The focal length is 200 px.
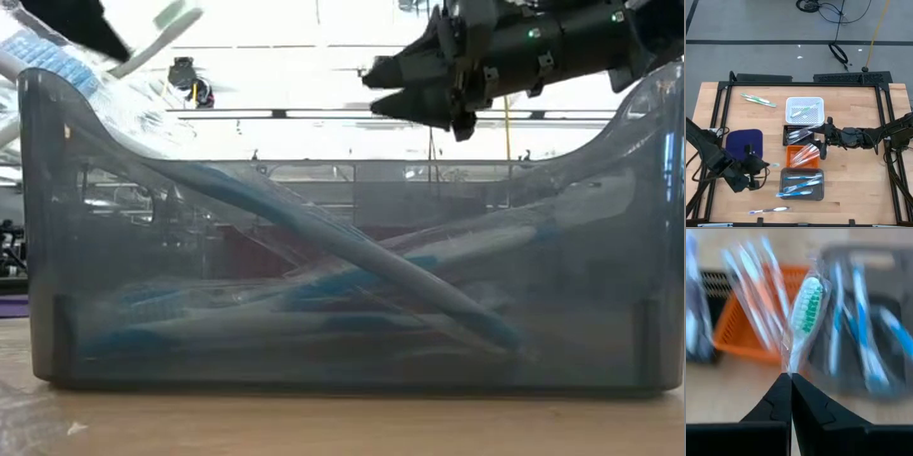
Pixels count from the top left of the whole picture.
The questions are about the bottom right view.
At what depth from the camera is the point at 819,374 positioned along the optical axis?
0.904 feet

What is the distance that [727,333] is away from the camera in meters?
0.260

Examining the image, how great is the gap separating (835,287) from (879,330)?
8.6 cm

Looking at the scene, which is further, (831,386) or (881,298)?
(881,298)

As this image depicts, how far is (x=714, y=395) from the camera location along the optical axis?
10.23 inches

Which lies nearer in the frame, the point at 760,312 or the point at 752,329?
the point at 760,312

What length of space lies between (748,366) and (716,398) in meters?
0.060

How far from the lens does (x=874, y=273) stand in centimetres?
31.6

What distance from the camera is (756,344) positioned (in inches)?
11.65

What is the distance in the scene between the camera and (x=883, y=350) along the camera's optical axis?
28.3cm

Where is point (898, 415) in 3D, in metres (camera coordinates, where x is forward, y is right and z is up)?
(0.258, 0.115, -0.086)

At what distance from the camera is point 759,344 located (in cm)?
29.5

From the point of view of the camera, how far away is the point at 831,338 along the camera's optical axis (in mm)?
280

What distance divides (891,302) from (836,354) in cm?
13.9

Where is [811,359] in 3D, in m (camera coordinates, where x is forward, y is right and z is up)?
(0.289, 0.015, -0.024)

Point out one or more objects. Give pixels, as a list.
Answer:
- wrapped green toothbrush (802,317)

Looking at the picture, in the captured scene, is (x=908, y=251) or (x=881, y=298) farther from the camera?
(x=881, y=298)

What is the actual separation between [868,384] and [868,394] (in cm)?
1.4
